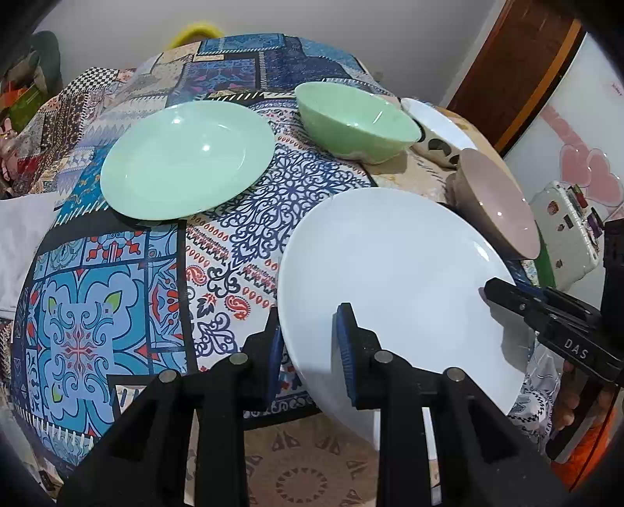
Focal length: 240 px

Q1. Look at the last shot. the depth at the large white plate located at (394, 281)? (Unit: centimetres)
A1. 15.2 centimetres

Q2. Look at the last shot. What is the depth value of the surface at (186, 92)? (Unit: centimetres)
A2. 35.7 centimetres

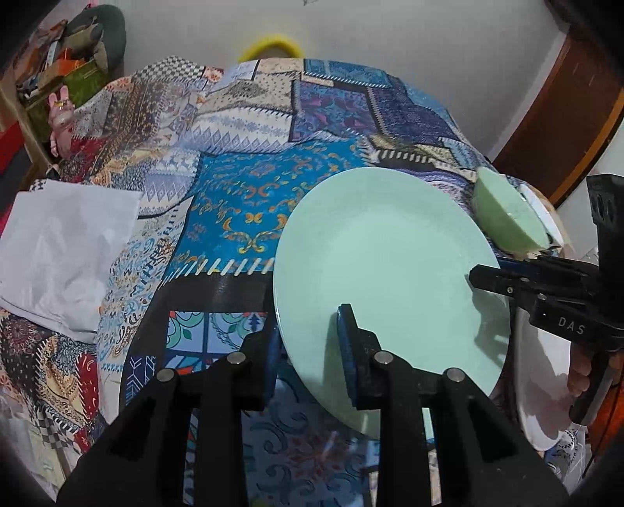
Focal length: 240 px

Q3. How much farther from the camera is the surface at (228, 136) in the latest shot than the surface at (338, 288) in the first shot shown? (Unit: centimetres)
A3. 21.1 centimetres

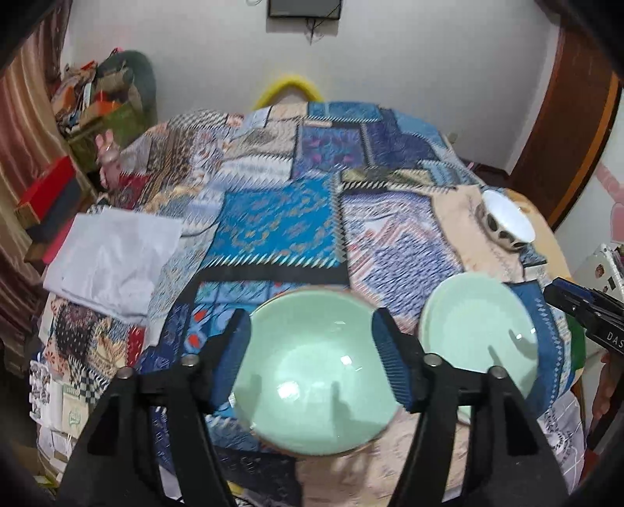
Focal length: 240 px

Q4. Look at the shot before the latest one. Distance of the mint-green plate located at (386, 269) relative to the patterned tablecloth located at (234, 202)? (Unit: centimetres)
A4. 14.0 centimetres

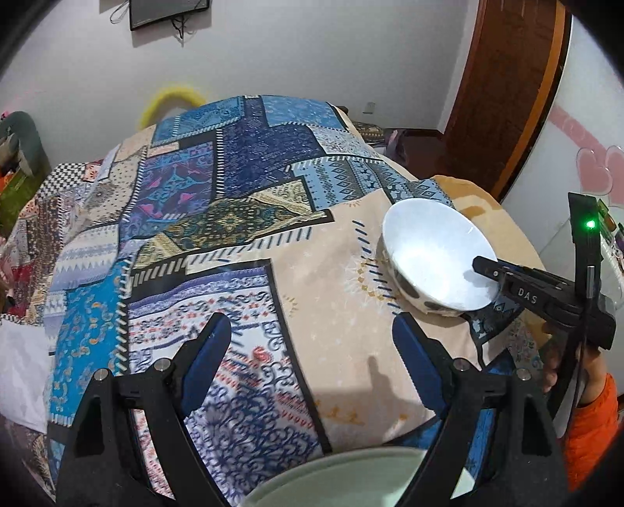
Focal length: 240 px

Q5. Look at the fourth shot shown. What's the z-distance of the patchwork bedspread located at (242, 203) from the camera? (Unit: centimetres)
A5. 34.6 centimetres

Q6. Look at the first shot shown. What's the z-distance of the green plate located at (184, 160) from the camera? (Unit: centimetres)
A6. 19.7 centimetres

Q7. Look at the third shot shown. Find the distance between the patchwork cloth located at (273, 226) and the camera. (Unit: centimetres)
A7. 33.5 centimetres

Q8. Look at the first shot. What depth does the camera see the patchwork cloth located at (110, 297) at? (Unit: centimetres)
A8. 12.4 centimetres

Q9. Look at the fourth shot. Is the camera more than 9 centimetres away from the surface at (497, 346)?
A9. yes

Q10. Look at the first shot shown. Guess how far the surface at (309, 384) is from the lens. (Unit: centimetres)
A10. 9.1 centimetres

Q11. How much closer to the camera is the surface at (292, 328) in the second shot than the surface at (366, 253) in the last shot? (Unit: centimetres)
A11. 13.8 centimetres

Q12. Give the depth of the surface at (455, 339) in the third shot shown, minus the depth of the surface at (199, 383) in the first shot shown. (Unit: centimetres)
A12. 15.8 centimetres

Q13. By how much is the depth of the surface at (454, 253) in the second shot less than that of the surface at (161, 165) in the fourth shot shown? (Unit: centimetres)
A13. 27.2 centimetres

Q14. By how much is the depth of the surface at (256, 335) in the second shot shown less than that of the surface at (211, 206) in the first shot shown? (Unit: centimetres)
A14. 6.8 centimetres

